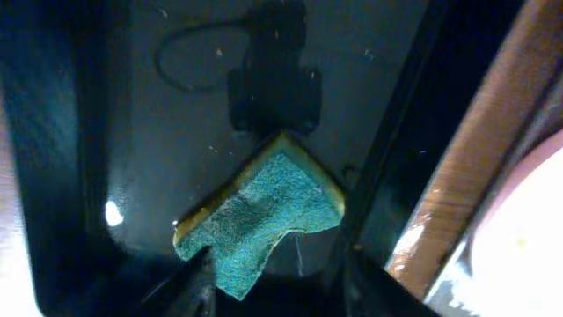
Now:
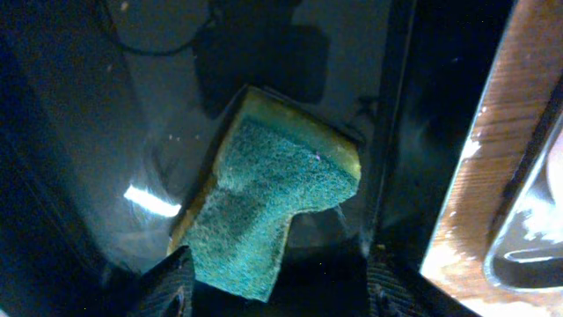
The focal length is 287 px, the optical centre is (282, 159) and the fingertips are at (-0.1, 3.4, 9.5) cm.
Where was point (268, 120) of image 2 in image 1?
[294, 155]
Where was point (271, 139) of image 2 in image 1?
[293, 169]
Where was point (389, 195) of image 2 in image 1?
[360, 233]
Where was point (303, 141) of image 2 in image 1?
[313, 177]
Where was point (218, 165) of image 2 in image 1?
[243, 178]
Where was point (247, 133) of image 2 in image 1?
[278, 160]
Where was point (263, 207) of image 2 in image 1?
[270, 217]
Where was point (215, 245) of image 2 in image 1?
[220, 240]
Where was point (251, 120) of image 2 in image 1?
[283, 152]
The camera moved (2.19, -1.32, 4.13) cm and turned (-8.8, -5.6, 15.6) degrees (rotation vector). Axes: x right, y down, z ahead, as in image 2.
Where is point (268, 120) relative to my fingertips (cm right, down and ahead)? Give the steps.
In image 1: (294, 155)
Lens distortion: small
With the camera's turn undone = (294, 155) rotated by (8.8, 5.6, -15.6) degrees = (315, 104)
Disparity in x = 315 − 268 = 47 px
Pixels from centre = 315 − 282 = 33 px
Depth = (focal length × move right − pixels from centre × move ahead) / disparity = (287 × 2.19 − 33 × 4.13) / 47 = (628.53 − 136.29) / 47 = 492.24 / 47 = 10.5 cm
Right of the camera = (x − centre x) × depth / focal length = (268 − 282) × 10.5 / 287 = -0.5 cm
Down from the camera = (y − centre y) × depth / focal length = (120 − 159) × 10.5 / 287 = -1.4 cm
Offset = (right, down, depth) − fingertips = (-0.5, -1.4, 10.5) − (-0.1, 3.4, 9.5) = (-0.4, -4.8, 1.0) cm
Between the fingers? no
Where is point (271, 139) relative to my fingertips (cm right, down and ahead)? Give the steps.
In image 1: (293, 169)
Lens distortion: small
With the camera's turn undone = (293, 169) rotated by (8.8, 5.6, -15.6) degrees = (317, 118)
Disparity in x = 317 − 271 = 46 px
Pixels from centre = 317 − 282 = 35 px
Depth = (focal length × move right − pixels from centre × move ahead) / disparity = (287 × 2.19 − 35 × 4.13) / 46 = (628.53 − 144.55) / 46 = 483.98 / 46 = 10.5 cm
Right of the camera = (x − centre x) × depth / focal length = (271 − 282) × 10.5 / 287 = -0.4 cm
Down from the camera = (y − centre y) × depth / focal length = (139 − 159) × 10.5 / 287 = -0.7 cm
Offset = (right, down, depth) − fingertips = (-0.4, -0.7, 10.5) − (-0.1, 3.4, 9.5) = (-0.3, -4.1, 1.0) cm
Between the fingers? no
